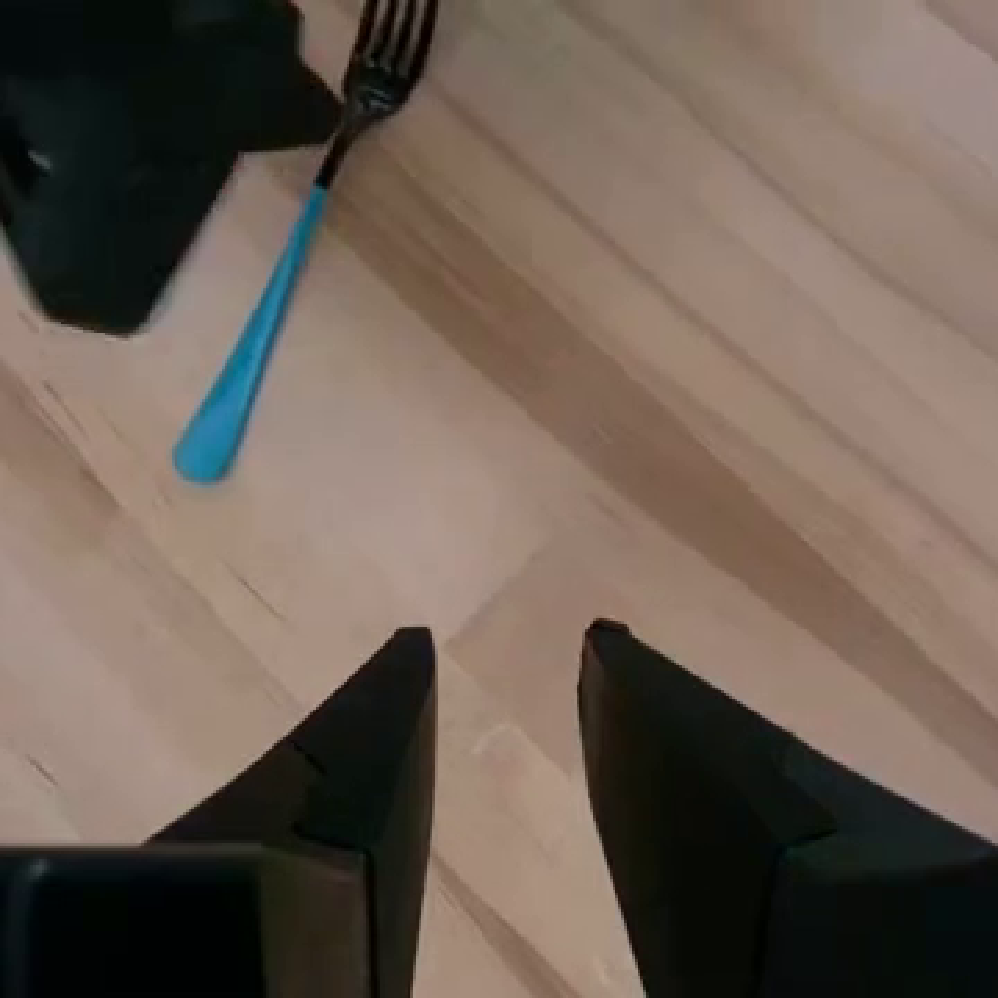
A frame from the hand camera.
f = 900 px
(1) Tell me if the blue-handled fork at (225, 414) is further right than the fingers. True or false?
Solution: False
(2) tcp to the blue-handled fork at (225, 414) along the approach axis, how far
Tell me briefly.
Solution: The gripper's remaining advance to be level with the blue-handled fork at (225, 414) is 17.3 centimetres.
